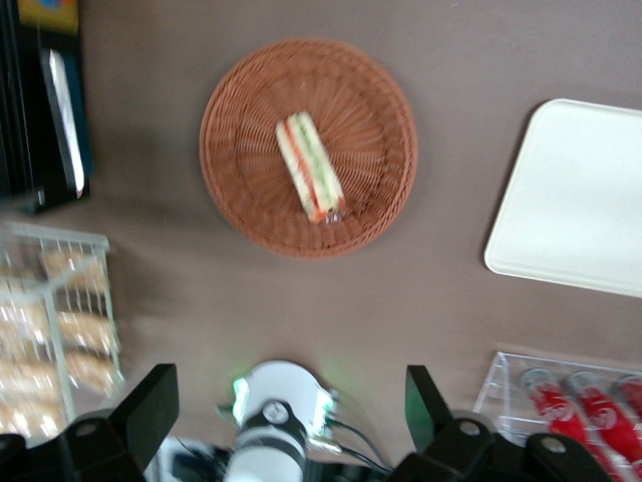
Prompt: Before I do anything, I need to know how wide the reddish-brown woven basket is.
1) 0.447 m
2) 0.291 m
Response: 2

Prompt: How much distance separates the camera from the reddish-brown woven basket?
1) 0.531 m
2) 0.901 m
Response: 1

